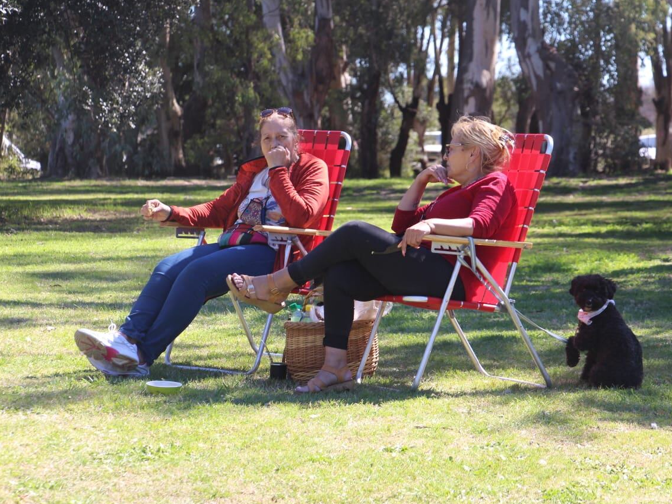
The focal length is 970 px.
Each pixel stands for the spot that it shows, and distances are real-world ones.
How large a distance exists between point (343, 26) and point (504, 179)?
26.3m

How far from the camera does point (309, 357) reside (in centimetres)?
465

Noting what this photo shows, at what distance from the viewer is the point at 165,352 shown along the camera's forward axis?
16.6 ft

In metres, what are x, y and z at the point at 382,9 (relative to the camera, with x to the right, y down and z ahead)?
(1.44, -7.49, 30.07)

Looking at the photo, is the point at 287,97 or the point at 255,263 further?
the point at 287,97

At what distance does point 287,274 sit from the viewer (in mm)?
4455

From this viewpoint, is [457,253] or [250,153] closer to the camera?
[457,253]

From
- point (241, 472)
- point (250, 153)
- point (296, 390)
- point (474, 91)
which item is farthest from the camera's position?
point (250, 153)

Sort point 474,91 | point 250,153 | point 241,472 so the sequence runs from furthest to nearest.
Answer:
point 250,153, point 474,91, point 241,472

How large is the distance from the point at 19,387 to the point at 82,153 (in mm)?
26416

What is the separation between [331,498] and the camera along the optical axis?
2.95 metres

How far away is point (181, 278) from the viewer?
466cm

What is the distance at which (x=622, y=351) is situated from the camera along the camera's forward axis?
172 inches

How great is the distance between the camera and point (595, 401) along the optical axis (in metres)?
4.21

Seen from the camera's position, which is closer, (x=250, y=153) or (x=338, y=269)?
(x=338, y=269)

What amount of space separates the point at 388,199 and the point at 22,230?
8800mm

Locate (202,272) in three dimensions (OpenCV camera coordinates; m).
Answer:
(-0.64, 0.10, 4.68)

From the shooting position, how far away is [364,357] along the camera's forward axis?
184 inches

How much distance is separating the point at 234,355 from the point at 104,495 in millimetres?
2411

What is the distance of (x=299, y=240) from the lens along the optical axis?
194 inches

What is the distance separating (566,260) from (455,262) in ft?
16.8

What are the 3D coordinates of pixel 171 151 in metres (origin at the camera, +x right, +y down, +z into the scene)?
(-5.29, -3.22, 31.29)

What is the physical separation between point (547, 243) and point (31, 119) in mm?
19694
